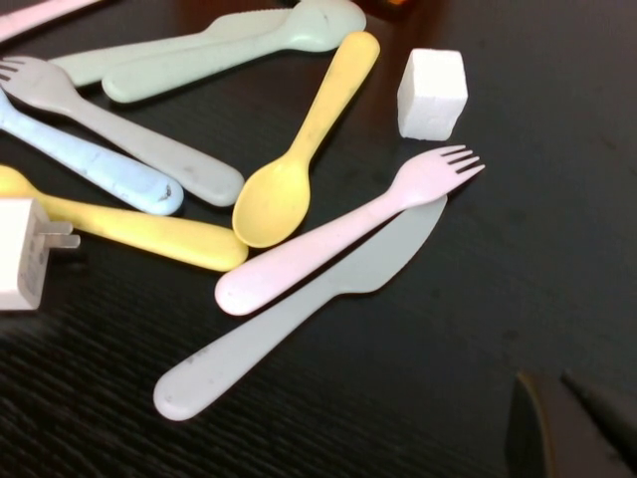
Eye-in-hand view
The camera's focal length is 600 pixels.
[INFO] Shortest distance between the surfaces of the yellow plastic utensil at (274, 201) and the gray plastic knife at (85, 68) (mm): 38 mm
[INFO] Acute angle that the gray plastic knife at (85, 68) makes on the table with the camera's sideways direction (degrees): 26°
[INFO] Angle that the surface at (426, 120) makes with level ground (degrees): 87°
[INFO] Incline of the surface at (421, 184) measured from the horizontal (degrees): 9°
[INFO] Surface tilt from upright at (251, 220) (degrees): 88°
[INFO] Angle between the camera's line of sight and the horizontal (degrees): 61°
